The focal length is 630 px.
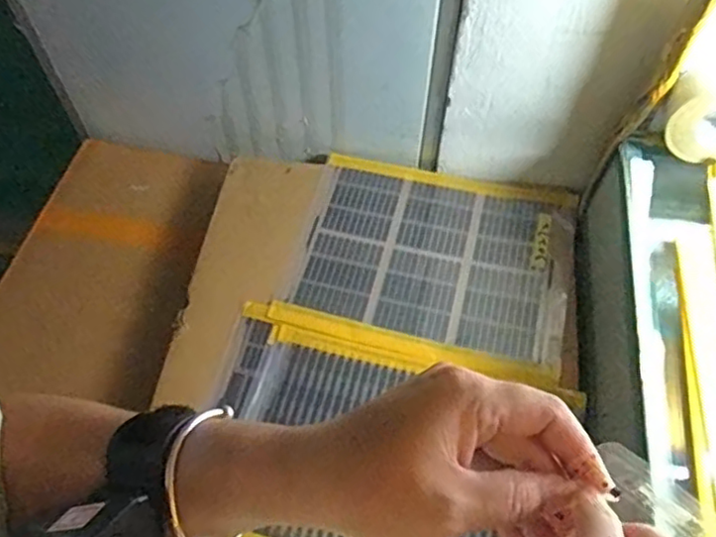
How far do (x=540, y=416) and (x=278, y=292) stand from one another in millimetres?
742

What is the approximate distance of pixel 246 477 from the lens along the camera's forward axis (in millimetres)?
263

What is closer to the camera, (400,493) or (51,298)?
(400,493)

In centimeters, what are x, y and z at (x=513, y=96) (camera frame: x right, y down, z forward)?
(23.3, -25.7, 95.2)

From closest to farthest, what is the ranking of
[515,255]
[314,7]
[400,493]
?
[400,493] < [314,7] < [515,255]

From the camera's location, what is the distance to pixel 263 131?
1.126m

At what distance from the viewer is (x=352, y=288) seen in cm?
99.4

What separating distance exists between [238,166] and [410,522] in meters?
0.929

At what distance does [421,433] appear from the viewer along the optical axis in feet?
0.825

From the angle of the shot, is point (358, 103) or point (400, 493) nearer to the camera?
point (400, 493)

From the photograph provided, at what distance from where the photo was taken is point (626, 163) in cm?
87.4

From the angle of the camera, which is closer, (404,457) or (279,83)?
(404,457)

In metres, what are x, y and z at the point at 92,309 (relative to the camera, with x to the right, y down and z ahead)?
(-0.431, 0.067, 1.023)

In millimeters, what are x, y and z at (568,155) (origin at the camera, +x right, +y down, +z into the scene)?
(337, -181, 1017)

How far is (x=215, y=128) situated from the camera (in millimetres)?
1143

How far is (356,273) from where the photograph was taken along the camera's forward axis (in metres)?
1.006

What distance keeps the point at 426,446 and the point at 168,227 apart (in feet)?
2.936

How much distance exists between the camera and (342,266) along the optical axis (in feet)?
3.320

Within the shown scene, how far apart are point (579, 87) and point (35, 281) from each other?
88.7 centimetres

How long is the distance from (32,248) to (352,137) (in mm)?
568

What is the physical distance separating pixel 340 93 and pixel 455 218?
282 millimetres

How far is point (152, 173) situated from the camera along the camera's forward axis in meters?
1.170

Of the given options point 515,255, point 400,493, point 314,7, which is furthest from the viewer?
point 515,255
